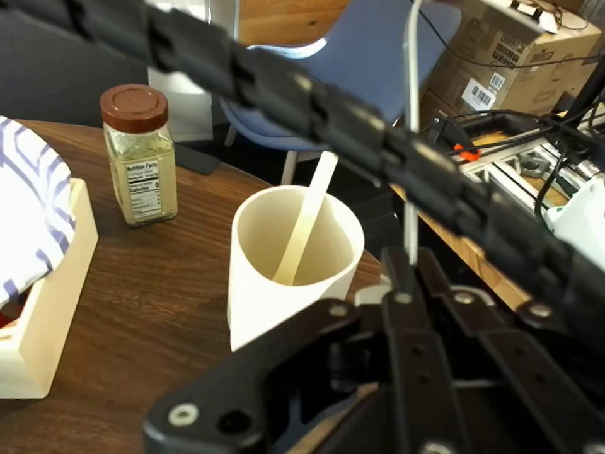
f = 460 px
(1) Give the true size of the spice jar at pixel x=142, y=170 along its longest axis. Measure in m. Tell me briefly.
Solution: It measures roughly 0.112 metres.
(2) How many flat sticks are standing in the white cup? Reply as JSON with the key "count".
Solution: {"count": 1}
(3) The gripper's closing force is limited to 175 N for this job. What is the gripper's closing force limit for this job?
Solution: The closing force limit is 175 N.
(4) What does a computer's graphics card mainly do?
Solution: It processes and renders images so they can be shown on a display.
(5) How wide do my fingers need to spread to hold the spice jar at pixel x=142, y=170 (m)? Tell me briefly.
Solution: Close to 0.047 metres.
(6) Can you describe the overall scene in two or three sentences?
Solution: A dark wooden table holds a white cup with a pale flat stick in it, a small jar with a brown lid, and a cream-coloured box with a patterned white and blue item on top. Black gripper parts and a spiral-wrapped cable cross the foreground. Behind the table are a blue chair, a cardboard box and a clutter of cables and equipment.
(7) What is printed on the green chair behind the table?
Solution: The chair is blue, with no visible print.
